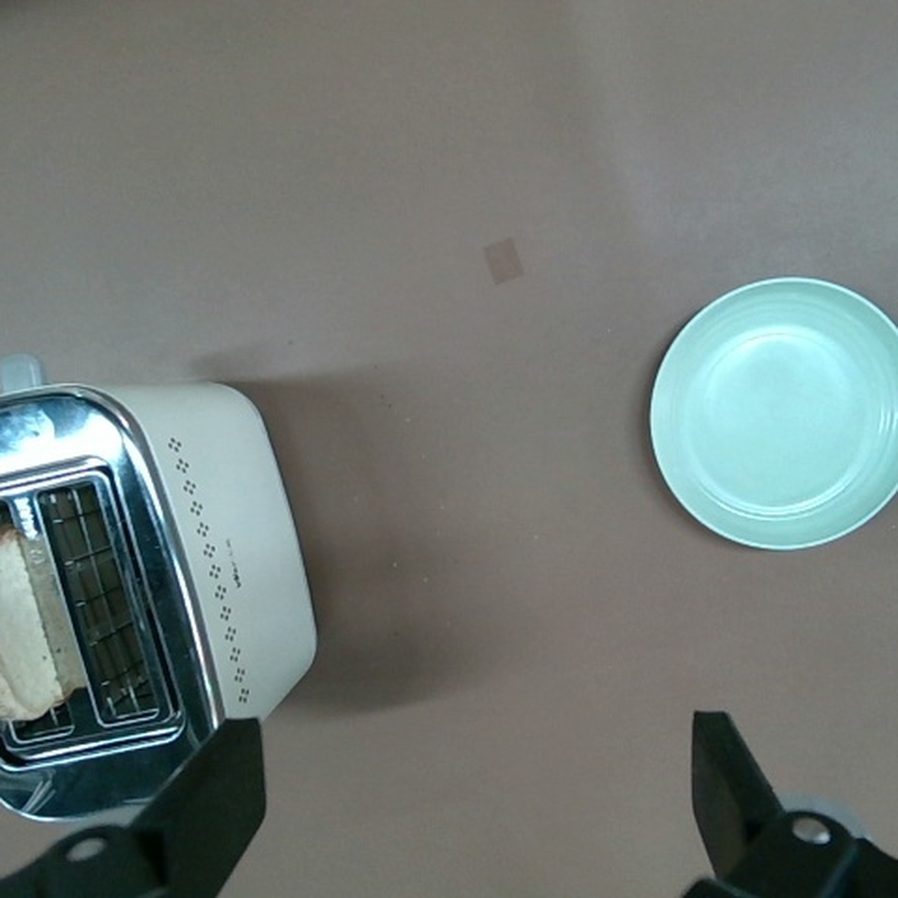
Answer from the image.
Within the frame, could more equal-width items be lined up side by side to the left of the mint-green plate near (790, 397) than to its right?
Yes.
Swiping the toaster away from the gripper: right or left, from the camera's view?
Left.
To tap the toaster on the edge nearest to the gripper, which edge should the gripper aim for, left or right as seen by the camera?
Right.
